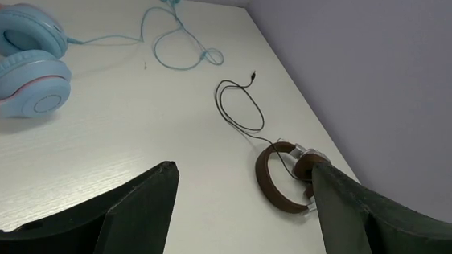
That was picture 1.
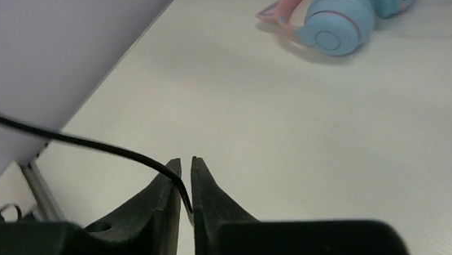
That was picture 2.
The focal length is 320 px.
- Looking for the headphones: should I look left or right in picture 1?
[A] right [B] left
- B
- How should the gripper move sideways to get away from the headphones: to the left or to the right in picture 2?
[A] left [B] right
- A
